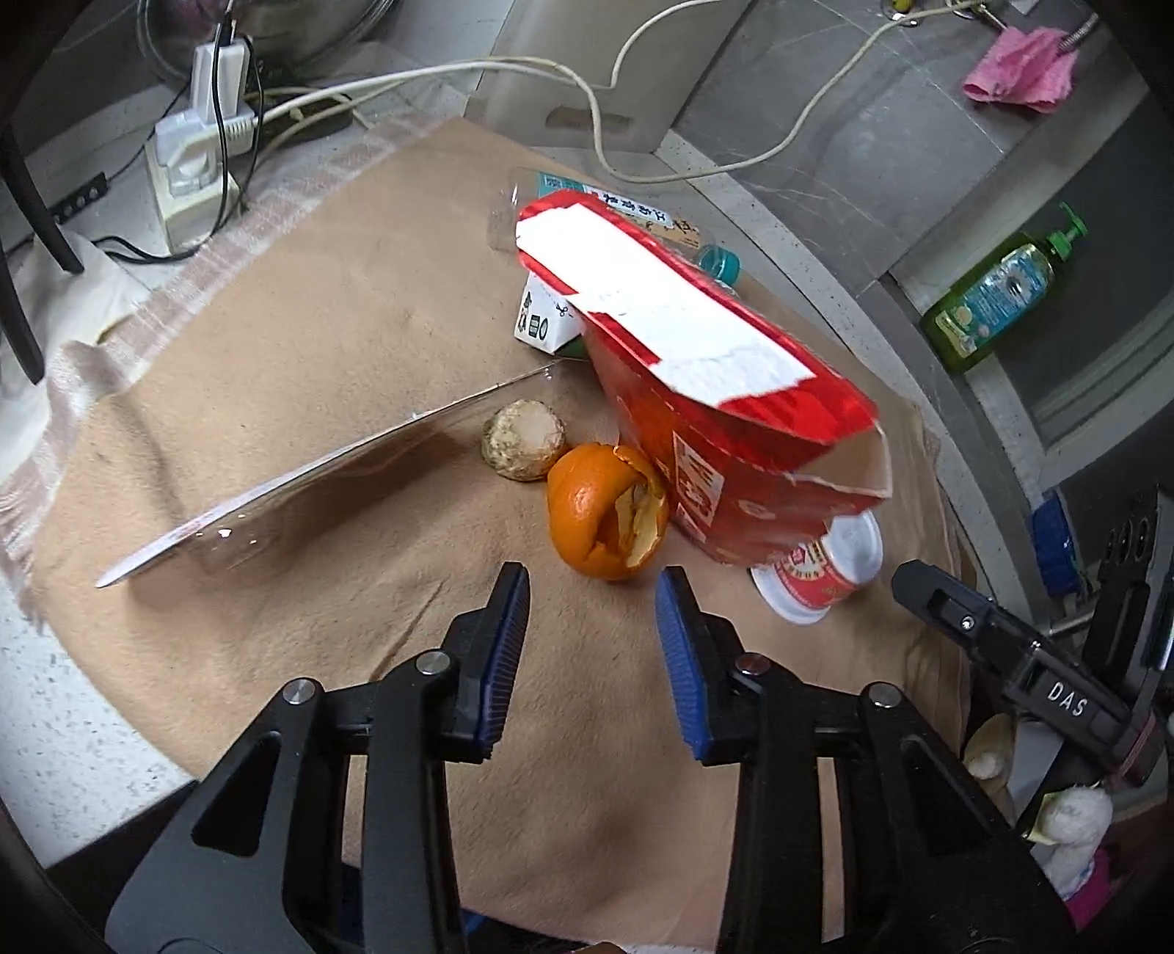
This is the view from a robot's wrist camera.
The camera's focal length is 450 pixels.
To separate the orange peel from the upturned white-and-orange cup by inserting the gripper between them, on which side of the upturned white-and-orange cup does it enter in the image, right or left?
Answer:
left
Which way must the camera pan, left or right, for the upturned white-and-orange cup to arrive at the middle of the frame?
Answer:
right
